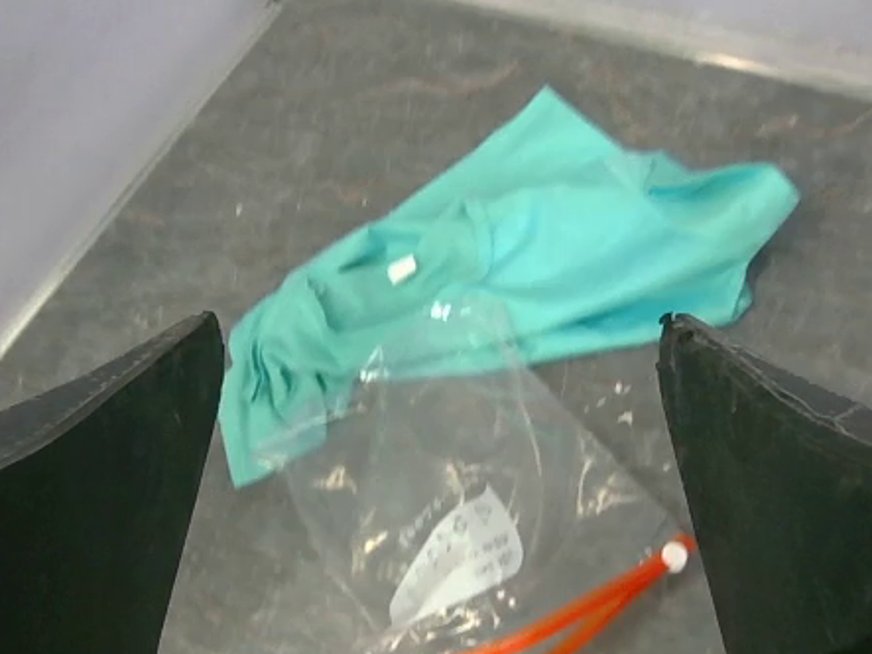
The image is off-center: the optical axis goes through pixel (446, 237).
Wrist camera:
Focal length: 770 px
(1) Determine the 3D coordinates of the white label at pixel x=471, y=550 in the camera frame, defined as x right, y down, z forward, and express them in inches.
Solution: [0.7, 9.1, 22.2]
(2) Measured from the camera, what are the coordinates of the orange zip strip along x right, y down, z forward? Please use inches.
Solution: [4.1, 9.6, 20.0]
